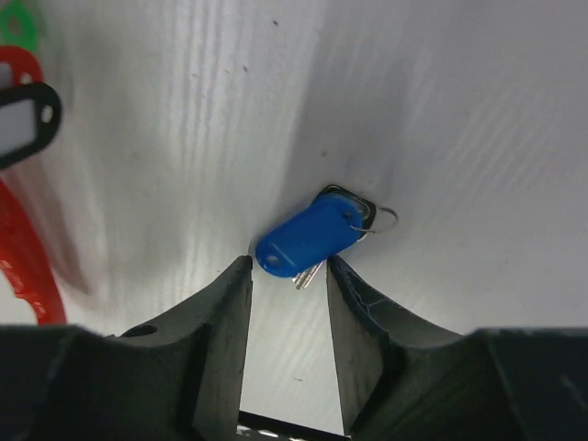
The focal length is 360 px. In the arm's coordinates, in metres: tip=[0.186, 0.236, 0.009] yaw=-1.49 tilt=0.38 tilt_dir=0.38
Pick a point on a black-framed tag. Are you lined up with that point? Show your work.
Black-framed tag: at (31, 110)
Spot straight below the gripper: (289, 262)
Error right in the image ≈ -0.072 m
Error up in the image ≈ 0.065 m
Image right, in the arm's axes = (cos(yaw), sin(yaw)) = (cos(-1.49), sin(-1.49)) = (0.081, -0.997)
Image up, in the arm's axes = (-sin(yaw), cos(yaw)) = (0.997, 0.081)
Move = error right × image right + error up × image up = -0.072 × (0.081, -0.997) + 0.065 × (0.997, 0.081) = (0.059, 0.077) m
Target = tip + move = (0.186, 0.236) + (0.059, 0.077) = (0.245, 0.313) m
Distance to move = √(0.059² + 0.077²) = 0.097 m
Lined up (within 0.02 m)? 0.097 ≥ 0.02, so no
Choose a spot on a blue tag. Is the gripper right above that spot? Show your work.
Blue tag: at (319, 231)
Spot straight below the gripper: (289, 262)
Error right in the image ≈ 0.012 m
Error up in the image ≈ 0.019 m
Image right, in the arm's axes = (cos(yaw), sin(yaw)) = (cos(-1.49), sin(-1.49)) = (0.081, -0.997)
Image up, in the arm's axes = (-sin(yaw), cos(yaw)) = (0.997, 0.081)
Move = error right × image right + error up × image up = 0.012 × (0.081, -0.997) + 0.019 × (0.997, 0.081) = (0.020, -0.010) m
Target = tip + move = (0.186, 0.236) + (0.020, -0.010) = (0.206, 0.226) m
Distance to move = √(0.020² + (-0.010)²) = 0.022 m
Lined up (within 0.02 m)? 0.022 ≥ 0.02, so no
